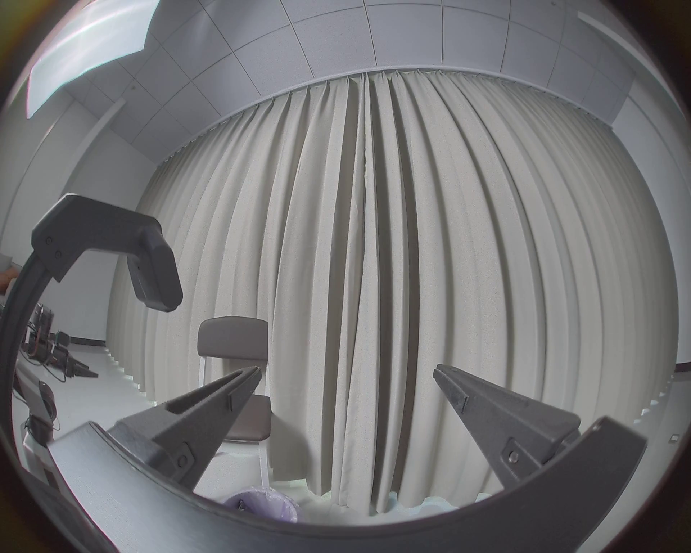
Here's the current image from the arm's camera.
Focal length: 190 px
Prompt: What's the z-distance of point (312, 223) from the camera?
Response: The depth of point (312, 223) is 0.849 m.

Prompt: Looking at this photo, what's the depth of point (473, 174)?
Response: Judging by eye, point (473, 174) is 0.628 m from the camera.

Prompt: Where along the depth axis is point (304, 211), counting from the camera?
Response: Point (304, 211) is at a depth of 0.844 m.

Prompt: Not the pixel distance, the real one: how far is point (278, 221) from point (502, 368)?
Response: The segment joining point (278, 221) and point (502, 368) has a length of 1.123 m.

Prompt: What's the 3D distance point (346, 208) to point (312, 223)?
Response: Point (346, 208) and point (312, 223) sit about 0.181 m from each other.

